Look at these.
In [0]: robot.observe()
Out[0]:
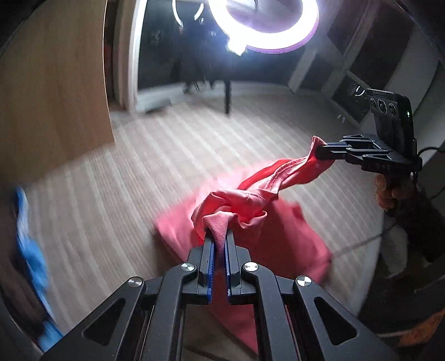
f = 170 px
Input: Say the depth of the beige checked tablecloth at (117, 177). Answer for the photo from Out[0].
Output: It's about 243mm away.
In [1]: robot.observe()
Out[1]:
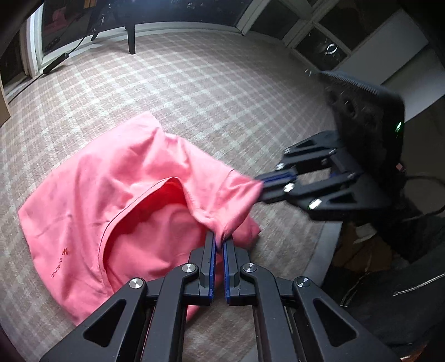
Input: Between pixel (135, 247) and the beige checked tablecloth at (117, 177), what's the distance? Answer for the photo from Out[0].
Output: Roughly 122mm in a straight line.
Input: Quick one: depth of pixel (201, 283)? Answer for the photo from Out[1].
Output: Approximately 65mm.
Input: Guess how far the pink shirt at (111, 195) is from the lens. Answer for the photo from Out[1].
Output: Maybe 125mm.
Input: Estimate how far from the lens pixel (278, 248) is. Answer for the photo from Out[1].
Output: It's 244mm away.
